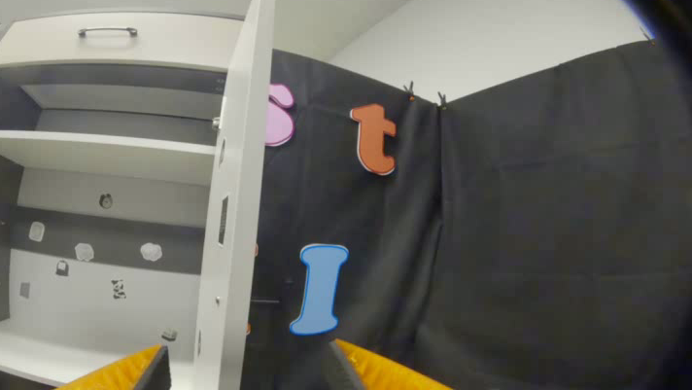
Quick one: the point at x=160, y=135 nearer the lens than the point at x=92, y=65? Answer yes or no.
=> no
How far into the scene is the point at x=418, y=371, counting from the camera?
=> 90.8 centimetres
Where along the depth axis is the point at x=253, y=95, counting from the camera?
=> 19.7 centimetres
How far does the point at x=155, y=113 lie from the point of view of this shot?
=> 61.1 centimetres
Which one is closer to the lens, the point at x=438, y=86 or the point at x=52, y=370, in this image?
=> the point at x=52, y=370
